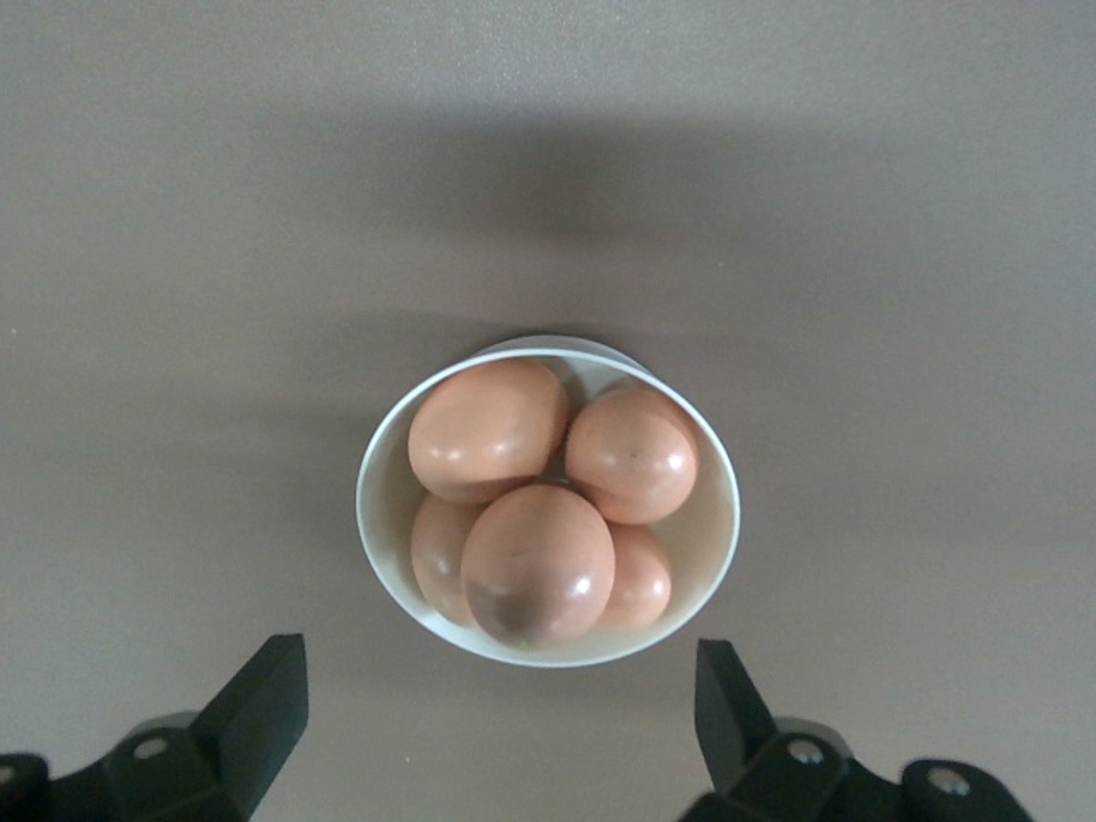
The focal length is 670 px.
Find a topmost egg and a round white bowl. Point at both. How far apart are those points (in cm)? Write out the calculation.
Topmost egg: at (488, 427), depth ≈ 19.2 cm
Round white bowl: at (697, 535), depth ≈ 21.9 cm
Difference across the image ≈ 7.6 cm
Depth difference = 21.9 - 19.2 = 2.7 cm
Straight-line distance = sqrt(difference across the image^2 + depth difference^2) = sqrt(7.6^2 + 2.7^2) = 8.1 cm
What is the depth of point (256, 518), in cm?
26.7
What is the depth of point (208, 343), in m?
0.235
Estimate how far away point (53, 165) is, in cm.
21.0
